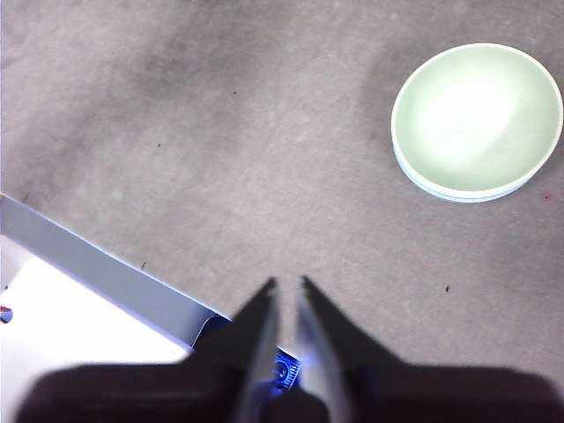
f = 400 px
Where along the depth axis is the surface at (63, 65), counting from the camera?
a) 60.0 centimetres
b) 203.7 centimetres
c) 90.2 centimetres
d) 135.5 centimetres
a
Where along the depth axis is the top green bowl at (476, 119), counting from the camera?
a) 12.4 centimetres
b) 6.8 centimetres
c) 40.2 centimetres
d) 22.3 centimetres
c
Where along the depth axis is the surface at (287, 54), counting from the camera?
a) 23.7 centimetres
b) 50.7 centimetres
b
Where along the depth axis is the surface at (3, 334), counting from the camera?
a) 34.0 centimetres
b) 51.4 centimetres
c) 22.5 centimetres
b
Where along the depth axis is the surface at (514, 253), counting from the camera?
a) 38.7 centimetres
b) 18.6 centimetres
a
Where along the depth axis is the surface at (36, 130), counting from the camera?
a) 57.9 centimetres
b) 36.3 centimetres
a
